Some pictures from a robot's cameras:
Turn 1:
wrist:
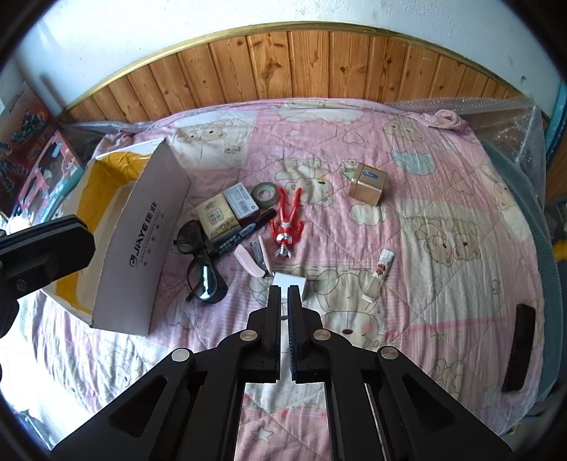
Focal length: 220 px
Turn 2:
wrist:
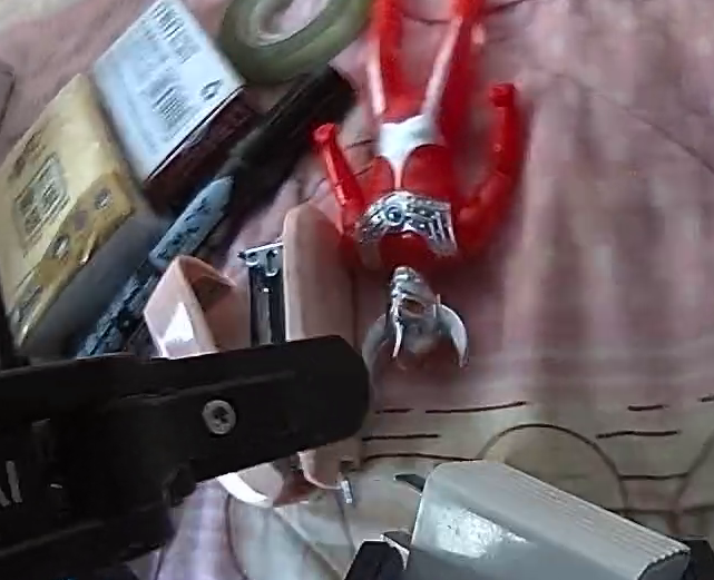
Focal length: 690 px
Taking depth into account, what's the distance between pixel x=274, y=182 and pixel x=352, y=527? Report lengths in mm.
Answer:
About 88 millimeters
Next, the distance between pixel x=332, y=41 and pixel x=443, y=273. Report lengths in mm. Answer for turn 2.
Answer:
About 80 millimeters
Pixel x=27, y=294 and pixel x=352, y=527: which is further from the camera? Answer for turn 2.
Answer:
Pixel x=27, y=294
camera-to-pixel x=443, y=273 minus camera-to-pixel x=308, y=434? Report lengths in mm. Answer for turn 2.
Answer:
About 35 millimeters
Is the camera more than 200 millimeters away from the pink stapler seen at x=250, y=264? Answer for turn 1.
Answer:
Yep
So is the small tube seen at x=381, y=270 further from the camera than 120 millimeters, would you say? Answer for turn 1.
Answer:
Yep
